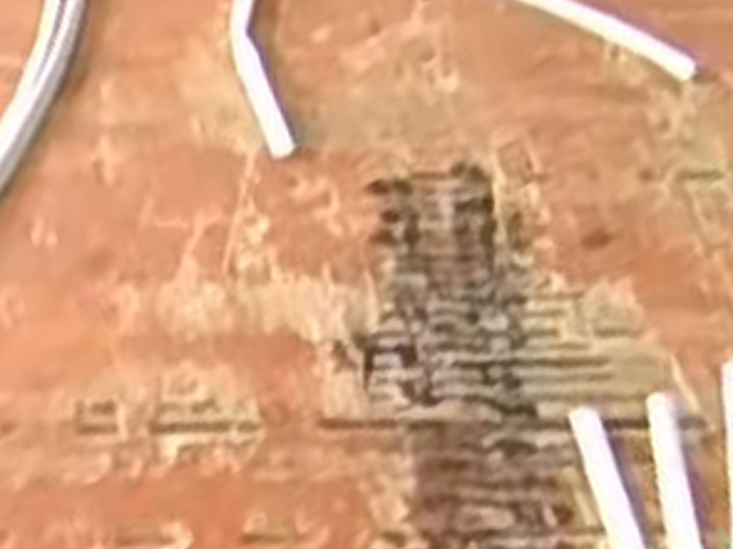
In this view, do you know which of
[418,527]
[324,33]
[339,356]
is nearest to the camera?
[418,527]

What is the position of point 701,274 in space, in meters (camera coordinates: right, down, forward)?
(0.146, 0.000, 0.833)

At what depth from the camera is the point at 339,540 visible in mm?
691

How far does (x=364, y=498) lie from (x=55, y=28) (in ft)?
1.156

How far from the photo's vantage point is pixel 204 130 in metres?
0.895

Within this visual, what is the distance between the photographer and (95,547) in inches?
26.79

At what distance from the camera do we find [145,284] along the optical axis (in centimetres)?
79.8

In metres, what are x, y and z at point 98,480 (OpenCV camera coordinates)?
(-0.098, 0.075, 0.707)

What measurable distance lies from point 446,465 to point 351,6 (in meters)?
0.341

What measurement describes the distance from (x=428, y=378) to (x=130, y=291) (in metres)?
0.129

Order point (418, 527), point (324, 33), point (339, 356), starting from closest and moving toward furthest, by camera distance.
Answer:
1. point (418, 527)
2. point (339, 356)
3. point (324, 33)

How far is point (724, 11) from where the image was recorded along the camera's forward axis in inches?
40.43

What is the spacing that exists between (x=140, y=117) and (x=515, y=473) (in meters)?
0.283

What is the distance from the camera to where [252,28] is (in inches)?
37.88

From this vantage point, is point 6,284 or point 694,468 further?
point 6,284

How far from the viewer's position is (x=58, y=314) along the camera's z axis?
0.782 metres

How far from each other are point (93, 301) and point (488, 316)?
6.41 inches

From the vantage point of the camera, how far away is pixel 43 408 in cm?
73.7

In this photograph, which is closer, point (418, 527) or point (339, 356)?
point (418, 527)

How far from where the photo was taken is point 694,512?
70.6 centimetres

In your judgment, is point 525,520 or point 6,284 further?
point 6,284

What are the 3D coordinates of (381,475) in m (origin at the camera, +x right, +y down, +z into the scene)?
(0.006, 0.075, 0.719)

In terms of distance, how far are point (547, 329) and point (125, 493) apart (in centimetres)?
19.6
